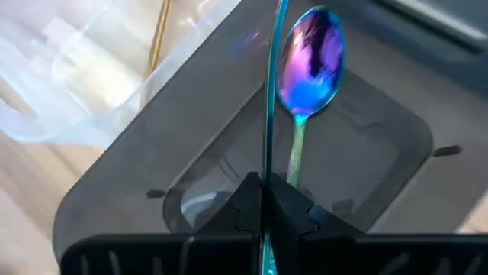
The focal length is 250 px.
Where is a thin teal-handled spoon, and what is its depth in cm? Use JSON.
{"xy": [313, 56], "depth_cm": 14.8}
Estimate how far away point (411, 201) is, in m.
0.16
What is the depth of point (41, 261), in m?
0.19
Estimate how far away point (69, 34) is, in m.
0.23
